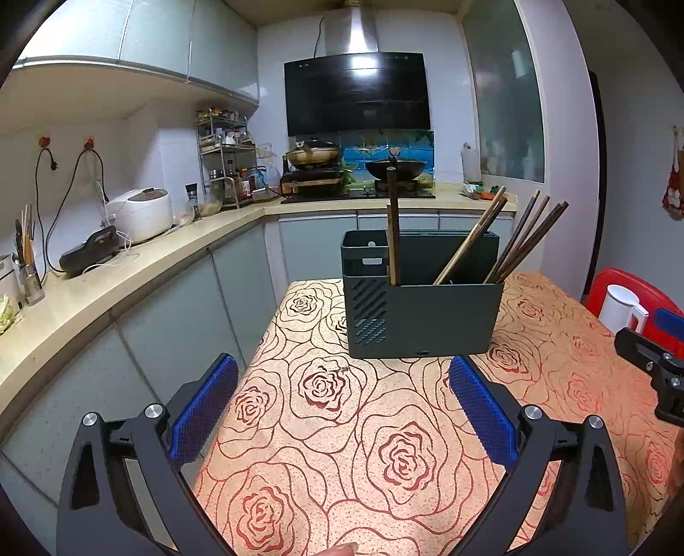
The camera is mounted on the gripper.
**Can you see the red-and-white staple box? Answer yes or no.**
no

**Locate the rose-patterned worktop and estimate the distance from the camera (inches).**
(342, 470), 8.1 inches

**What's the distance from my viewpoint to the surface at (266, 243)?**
It's about 48.8 inches away.

